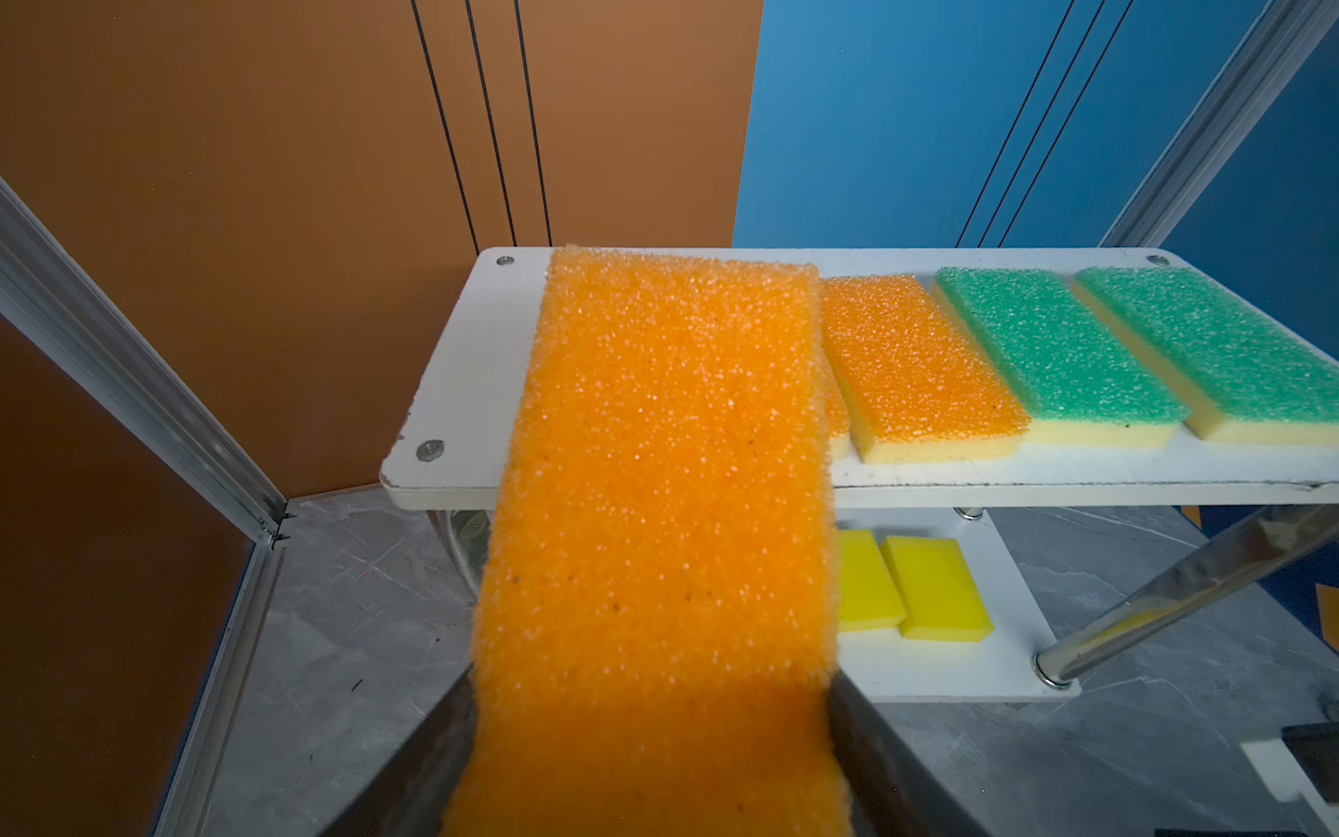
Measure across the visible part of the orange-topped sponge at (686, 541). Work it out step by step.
Actual size ≈ 6.7 cm
Opposite edges: (491, 541), (835, 541)
Apparent size = 835 − 491 = 344 px
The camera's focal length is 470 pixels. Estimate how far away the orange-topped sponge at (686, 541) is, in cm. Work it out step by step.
Depth = focal length × actual size ÷ apparent size = 470 × 6.7 ÷ 344 = 9.2 cm
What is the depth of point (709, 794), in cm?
7.5
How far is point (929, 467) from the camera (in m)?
0.207
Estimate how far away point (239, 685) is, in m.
0.467
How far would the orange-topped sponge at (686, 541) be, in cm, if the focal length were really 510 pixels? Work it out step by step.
Depth = focal length × actual size ÷ apparent size = 510 × 6.7 ÷ 344 = 9.9 cm
